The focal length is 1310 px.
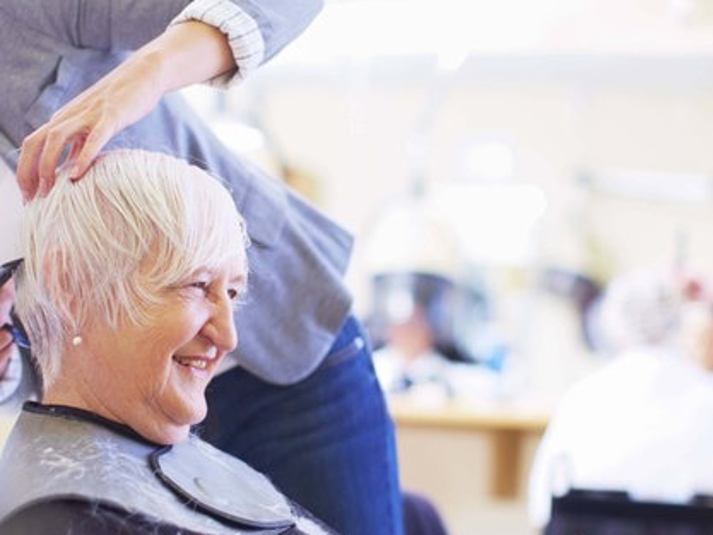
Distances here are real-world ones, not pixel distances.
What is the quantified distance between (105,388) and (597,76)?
2.16 m

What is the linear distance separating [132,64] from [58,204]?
0.09m

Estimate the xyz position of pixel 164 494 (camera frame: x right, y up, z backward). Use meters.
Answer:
(-0.10, -0.12, -0.68)

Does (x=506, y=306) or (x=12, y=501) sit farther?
(x=506, y=306)

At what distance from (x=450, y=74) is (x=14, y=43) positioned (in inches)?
54.0

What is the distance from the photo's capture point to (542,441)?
2.66 metres

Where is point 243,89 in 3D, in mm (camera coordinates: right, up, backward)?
(-87, 137, -1009)

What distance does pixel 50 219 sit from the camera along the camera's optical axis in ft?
2.25

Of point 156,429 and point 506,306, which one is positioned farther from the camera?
point 506,306

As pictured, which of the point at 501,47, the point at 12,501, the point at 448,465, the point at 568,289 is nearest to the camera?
the point at 12,501

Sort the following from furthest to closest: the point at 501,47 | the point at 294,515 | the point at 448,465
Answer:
the point at 448,465
the point at 501,47
the point at 294,515

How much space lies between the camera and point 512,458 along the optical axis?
2755 millimetres

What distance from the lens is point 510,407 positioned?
278cm

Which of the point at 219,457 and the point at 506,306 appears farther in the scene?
the point at 506,306

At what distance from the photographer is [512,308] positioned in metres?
3.22

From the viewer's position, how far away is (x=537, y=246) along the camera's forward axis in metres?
3.24

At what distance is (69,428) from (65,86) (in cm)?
19

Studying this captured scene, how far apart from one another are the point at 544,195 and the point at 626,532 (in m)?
1.45

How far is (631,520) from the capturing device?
73.2 inches

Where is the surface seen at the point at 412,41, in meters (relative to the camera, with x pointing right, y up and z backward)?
(0.06, 0.23, -1.36)

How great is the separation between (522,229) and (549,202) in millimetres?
94

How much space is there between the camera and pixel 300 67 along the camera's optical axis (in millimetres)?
1196

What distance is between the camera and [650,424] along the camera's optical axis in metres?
2.24
